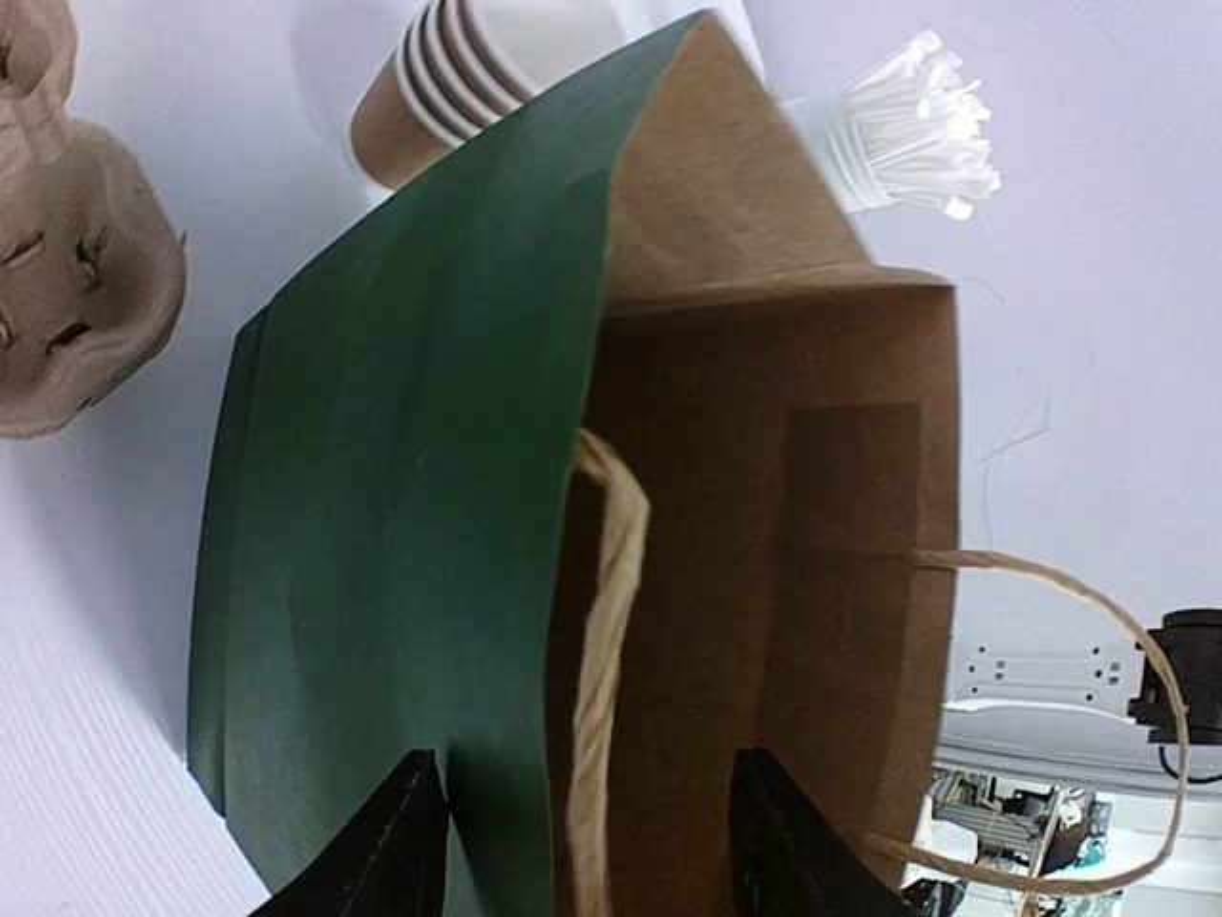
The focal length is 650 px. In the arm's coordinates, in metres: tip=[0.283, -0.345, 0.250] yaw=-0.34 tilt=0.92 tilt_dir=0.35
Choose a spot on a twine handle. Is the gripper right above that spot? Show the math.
Twine handle: pixel (902, 851)
Where the gripper would land: (222, 594)
Offset right in the image ≈ 0.080 m
Offset up in the image ≈ -0.043 m
Image right, in the arm's axes = (cos(yaw), sin(yaw)) = (cos(-0.34), sin(-0.34)) = (0.943, -0.333)
Image up, in the arm's axes = (-sin(yaw), cos(yaw)) = (0.333, 0.943)
Move = offset right · image right + offset up · image up = 0.080 · (0.943, -0.333) + (-0.043) · (0.333, 0.943) = (0.061, -0.067) m
New position = tip + move = (0.283, -0.345) + (0.061, -0.067) = (0.344, -0.412) m
Length of the move = √(0.061² + (-0.067)²) = 0.091 m
Lined up (within 0.02 m)? 0.091 ≥ 0.02, so no
